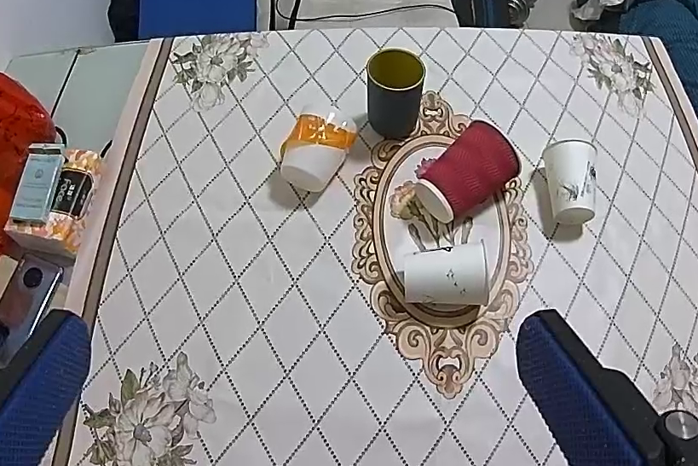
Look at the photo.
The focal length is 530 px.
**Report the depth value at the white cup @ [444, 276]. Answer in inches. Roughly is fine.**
20 in

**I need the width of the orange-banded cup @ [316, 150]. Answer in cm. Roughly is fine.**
7 cm

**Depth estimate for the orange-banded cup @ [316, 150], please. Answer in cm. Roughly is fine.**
62 cm

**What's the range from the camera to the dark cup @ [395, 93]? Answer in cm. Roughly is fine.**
61 cm

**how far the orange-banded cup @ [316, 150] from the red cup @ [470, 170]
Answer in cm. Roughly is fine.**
18 cm

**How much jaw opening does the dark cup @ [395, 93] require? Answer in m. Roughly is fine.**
0.07 m

